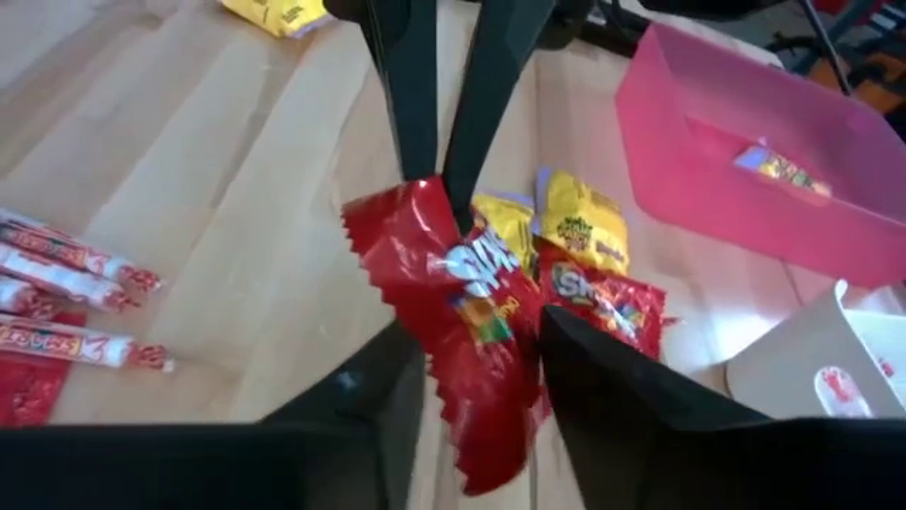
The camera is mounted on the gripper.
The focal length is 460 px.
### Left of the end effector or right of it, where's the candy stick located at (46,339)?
Left.

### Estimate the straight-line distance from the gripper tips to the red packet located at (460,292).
Around 2.6 cm.

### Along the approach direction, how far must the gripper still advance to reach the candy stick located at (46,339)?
Around 5.0 cm.

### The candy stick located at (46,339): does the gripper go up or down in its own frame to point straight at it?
Down.

